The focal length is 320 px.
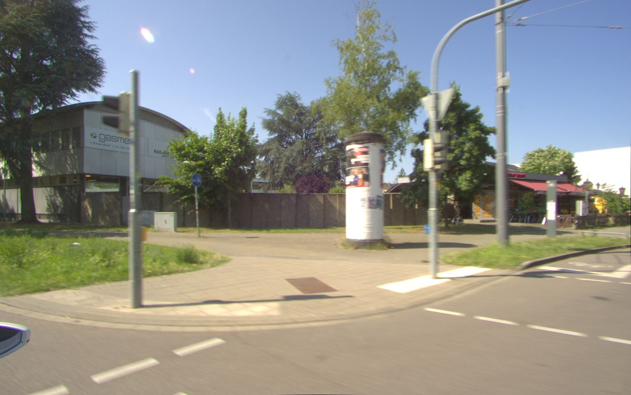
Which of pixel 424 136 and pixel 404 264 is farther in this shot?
pixel 424 136

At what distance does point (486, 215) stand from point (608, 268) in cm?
1974

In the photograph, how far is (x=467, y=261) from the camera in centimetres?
910

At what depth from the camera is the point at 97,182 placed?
87.2ft

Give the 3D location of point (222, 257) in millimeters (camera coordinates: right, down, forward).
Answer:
(-2700, 1494, 9323)

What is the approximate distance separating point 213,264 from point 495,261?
24.1 feet

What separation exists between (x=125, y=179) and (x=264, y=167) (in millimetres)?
23483

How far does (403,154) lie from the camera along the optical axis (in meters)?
19.4

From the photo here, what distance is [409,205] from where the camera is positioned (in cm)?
1939

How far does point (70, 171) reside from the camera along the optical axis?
2528 centimetres

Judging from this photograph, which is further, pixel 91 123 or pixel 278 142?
pixel 278 142

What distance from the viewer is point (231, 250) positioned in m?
11.3

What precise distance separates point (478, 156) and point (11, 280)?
19.0m

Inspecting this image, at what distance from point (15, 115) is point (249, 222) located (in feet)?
52.7

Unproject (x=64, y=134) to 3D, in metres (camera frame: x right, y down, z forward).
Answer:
(-20.15, -5.33, 25.84)

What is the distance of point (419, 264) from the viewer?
904cm

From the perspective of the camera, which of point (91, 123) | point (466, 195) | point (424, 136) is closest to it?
point (466, 195)

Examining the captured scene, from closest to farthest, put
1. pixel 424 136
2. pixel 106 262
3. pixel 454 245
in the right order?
1. pixel 106 262
2. pixel 454 245
3. pixel 424 136

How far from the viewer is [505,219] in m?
10.2

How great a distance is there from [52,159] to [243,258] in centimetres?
2635

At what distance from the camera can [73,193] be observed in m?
26.0

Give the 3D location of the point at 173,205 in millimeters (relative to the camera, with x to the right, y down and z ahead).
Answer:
(-10368, 171, 23388)

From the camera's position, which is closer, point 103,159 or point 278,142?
point 103,159
